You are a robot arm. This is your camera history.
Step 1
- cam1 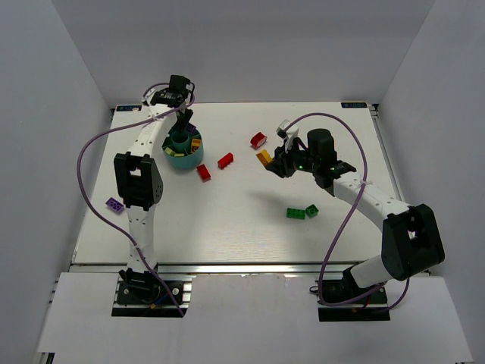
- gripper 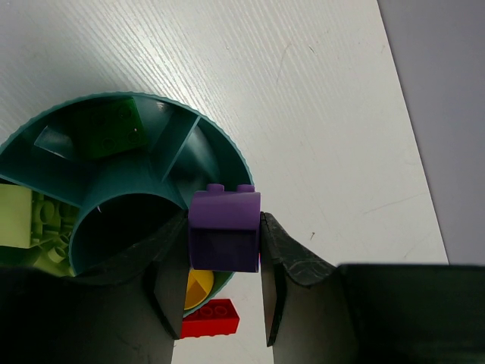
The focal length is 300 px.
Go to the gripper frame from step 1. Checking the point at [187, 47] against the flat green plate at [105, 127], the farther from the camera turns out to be the point at [187, 47].
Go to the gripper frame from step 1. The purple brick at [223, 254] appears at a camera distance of 13.8 cm.
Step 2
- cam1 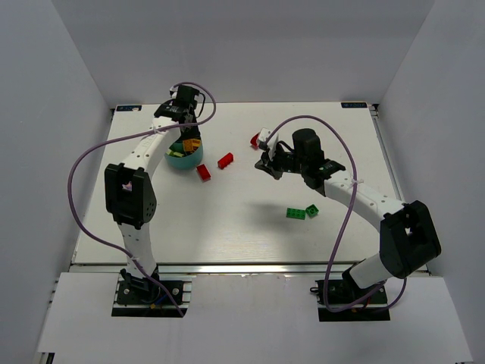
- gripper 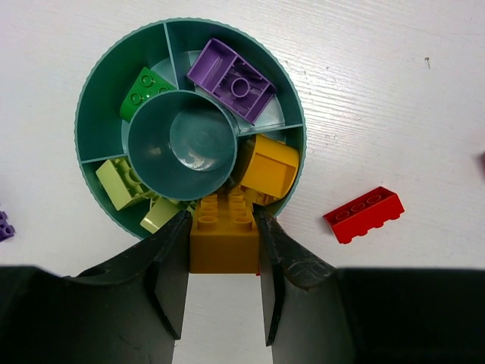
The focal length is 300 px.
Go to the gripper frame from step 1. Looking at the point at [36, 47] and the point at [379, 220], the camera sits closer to the point at [36, 47].
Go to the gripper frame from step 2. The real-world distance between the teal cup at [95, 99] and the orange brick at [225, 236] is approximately 14.0 cm.
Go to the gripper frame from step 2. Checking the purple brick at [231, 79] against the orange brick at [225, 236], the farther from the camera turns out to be the purple brick.
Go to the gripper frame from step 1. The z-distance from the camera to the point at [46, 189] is 14.7 cm.
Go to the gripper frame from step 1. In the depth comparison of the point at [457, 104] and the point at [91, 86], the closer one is the point at [91, 86].
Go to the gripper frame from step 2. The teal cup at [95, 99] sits 19.9 cm from the camera.
